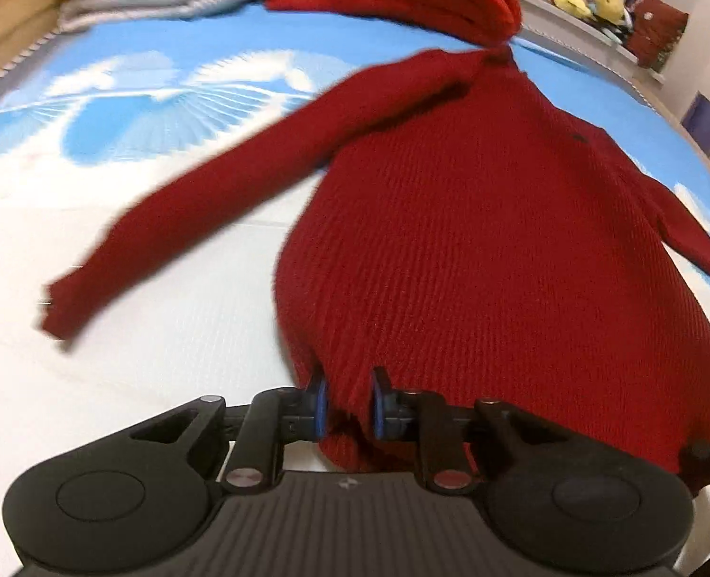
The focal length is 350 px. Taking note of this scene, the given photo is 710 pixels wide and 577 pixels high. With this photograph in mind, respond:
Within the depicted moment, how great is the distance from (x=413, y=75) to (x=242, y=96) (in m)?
0.202

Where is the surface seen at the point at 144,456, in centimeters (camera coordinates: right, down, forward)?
(-4.5, 3.6, 6.0)

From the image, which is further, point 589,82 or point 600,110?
point 589,82

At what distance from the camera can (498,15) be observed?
559 millimetres

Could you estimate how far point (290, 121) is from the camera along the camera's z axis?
11.45 inches

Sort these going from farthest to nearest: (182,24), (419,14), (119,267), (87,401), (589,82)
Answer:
(589,82), (419,14), (182,24), (119,267), (87,401)

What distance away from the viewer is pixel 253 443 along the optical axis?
0.236 feet

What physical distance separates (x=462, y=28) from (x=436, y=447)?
857 mm

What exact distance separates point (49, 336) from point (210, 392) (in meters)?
0.143

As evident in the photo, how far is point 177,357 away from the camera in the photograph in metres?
0.205

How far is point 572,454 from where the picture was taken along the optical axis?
0.205ft

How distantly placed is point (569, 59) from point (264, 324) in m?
1.192

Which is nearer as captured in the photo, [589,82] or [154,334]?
[154,334]

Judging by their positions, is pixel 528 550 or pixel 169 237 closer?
pixel 528 550

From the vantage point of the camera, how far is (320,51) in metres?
0.461

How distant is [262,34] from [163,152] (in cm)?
36.0

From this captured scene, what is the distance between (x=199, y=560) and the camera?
0.126ft

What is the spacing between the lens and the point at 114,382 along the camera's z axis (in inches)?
7.33

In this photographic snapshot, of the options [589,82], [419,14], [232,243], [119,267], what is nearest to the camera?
[119,267]

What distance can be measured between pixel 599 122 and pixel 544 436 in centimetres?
77.3

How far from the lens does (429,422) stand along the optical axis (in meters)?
0.084

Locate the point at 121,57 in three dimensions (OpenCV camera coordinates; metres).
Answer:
(-0.404, -0.401, 0.411)

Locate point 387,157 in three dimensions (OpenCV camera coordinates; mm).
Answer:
(29, -118, 301)
